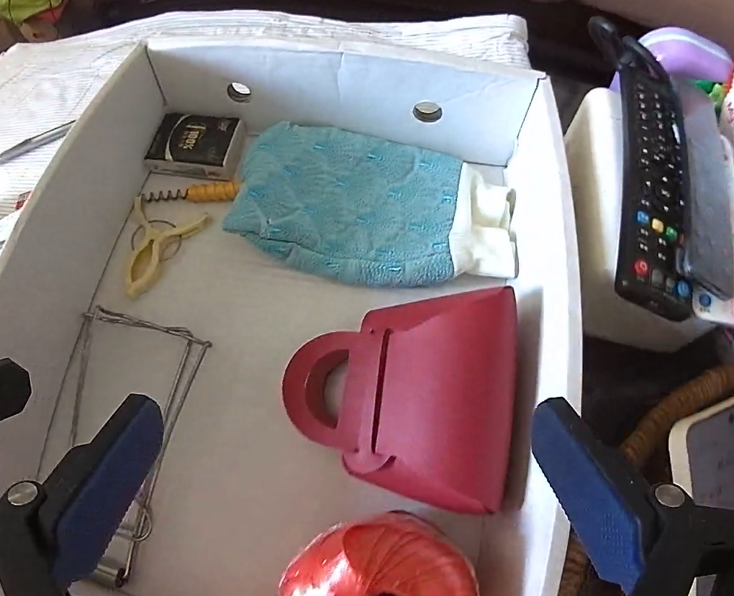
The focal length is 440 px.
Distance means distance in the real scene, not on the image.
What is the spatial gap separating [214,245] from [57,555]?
11.16 inches

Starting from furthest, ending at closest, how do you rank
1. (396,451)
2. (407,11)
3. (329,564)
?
(407,11) > (396,451) > (329,564)

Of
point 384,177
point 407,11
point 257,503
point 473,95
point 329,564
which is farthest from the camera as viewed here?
point 407,11

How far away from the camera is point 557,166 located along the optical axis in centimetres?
23.0

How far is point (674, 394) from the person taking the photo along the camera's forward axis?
21.1 cm

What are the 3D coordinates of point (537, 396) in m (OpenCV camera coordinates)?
(0.088, 0.052, 0.215)

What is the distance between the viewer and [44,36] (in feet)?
3.30

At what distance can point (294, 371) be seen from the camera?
248 mm

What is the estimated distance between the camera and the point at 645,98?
0.24 metres

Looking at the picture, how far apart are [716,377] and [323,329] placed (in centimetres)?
26.4

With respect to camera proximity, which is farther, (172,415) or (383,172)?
(383,172)

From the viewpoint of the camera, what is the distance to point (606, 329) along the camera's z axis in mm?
266

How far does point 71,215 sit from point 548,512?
0.33 m

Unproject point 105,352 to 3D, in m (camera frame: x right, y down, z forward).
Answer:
(-0.186, 0.042, 0.278)

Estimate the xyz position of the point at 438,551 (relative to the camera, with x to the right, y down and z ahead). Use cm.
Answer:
(3.3, 11.3, 17.4)

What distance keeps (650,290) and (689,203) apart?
5.8cm

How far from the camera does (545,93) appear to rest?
0.26 m

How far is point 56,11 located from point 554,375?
5.130 ft

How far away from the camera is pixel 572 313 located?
195 millimetres

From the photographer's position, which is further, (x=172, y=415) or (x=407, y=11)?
(x=407, y=11)

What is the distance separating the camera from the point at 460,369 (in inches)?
8.54

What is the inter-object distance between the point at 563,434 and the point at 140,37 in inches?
23.10

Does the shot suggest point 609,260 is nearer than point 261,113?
Yes
